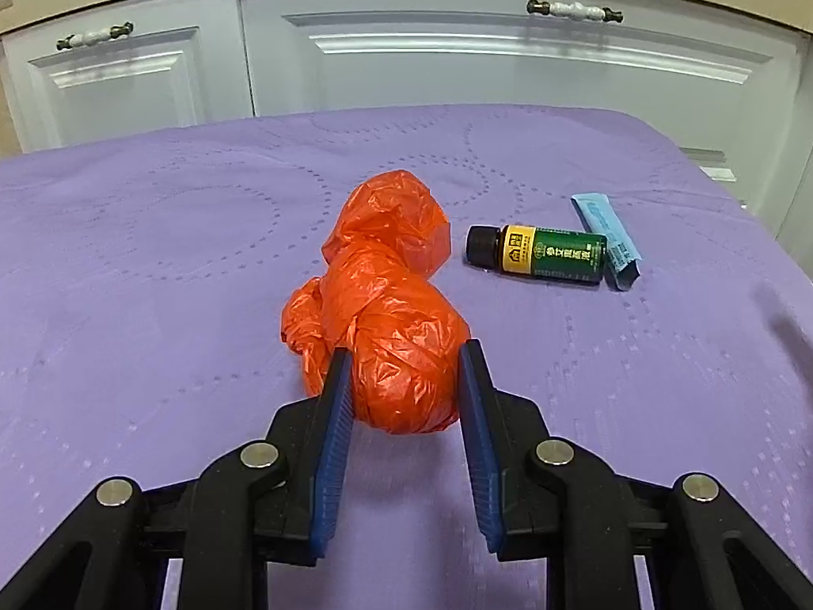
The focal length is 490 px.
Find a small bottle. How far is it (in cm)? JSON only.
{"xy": [514, 250], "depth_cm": 23.0}
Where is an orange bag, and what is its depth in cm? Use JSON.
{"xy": [374, 304], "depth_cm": 12.3}
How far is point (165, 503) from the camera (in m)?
0.07
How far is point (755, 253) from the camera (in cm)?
25.0
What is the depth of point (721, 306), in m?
0.21
